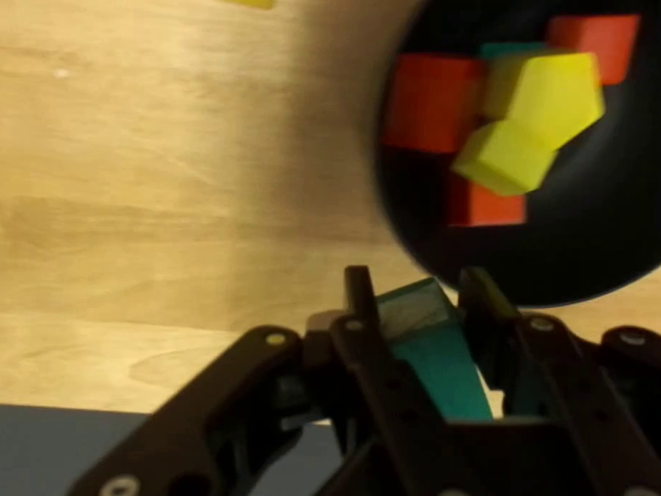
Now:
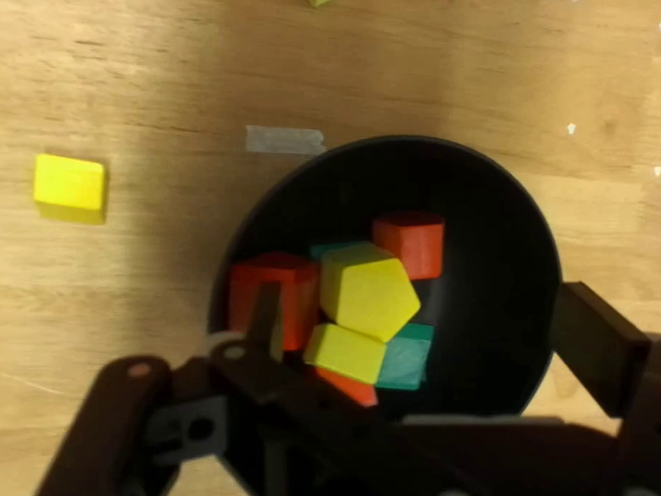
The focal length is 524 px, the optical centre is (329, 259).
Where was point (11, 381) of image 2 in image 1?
[175, 166]
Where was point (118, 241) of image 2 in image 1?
[282, 29]
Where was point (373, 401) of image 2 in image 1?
[521, 219]
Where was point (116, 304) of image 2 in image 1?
[274, 98]
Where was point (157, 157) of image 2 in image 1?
out of view
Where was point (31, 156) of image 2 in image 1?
out of view
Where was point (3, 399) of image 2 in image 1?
[168, 182]
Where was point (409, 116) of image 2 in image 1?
out of view
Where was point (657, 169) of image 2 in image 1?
out of view
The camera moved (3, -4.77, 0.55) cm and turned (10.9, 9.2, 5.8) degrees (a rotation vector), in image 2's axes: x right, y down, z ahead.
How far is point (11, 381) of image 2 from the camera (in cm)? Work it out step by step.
In image 1: (175, 166)
Lens distortion: small
Without the rotation = (175, 166) rotated by (-10.9, -9.2, -5.8) degrees = (77, 285)
Shift in y = 285 - 381 = -96 px
Pixels from centre = 285 - 259 = 26 px
Depth = (focal length * move down - pixels from centre * move ahead) / shift = (524 * (-4.77) - 26 * 0.55) / (-96) = (-2499.48 - 14.3) / (-96) = -2513.78 / (-96) = 26.2 cm
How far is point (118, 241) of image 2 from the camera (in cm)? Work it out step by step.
In image 1: (282, 29)
Lens distortion: small
Without the rotation = (282, 29) rotated by (-10.9, -9.2, -5.8) degrees = (183, 145)
Shift in y = 145 - 241 = -96 px
Pixels from centre = 145 - 259 = -114 px
Depth = (focal length * move down - pixels from centre * move ahead) / shift = (524 * (-4.77) - (-114) * 0.55) / (-96) = (-2499.48 - (-62.7)) / (-96) = -2436.78 / (-96) = 25.4 cm
